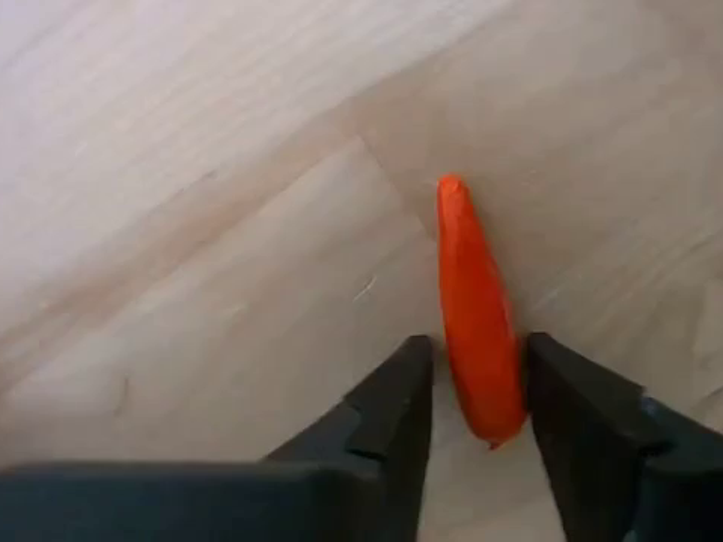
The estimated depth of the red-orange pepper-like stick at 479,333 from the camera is 92 mm.
